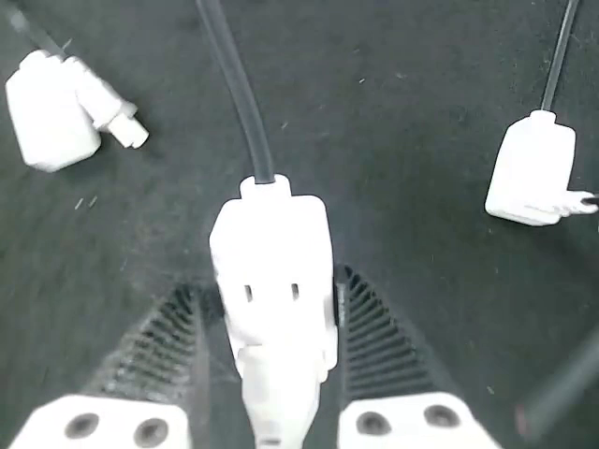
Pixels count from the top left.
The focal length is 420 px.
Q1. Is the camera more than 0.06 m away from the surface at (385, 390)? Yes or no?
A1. yes

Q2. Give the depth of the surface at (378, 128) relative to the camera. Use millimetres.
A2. 228 mm

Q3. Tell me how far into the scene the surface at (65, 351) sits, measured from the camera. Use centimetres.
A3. 23.0 cm

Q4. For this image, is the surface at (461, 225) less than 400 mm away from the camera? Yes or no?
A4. yes

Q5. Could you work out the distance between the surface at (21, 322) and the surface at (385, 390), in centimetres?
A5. 22.3 cm

